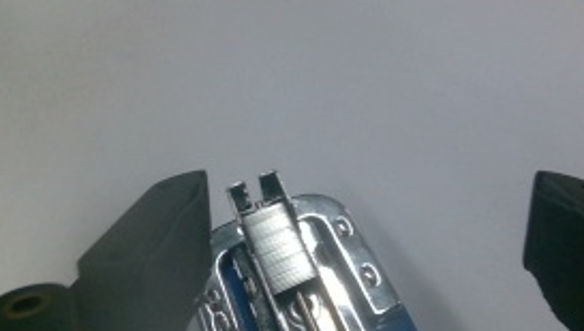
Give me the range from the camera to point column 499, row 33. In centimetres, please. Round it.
Estimated at 21 centimetres.
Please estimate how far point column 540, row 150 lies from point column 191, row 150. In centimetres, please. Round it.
Looks like 14 centimetres.
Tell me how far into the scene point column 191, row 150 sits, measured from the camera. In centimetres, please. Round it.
Around 19 centimetres.
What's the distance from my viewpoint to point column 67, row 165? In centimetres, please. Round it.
Point column 67, row 165 sits about 19 centimetres away.
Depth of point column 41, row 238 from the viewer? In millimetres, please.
Looks like 171 millimetres.
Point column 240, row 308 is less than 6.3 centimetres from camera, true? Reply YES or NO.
NO.
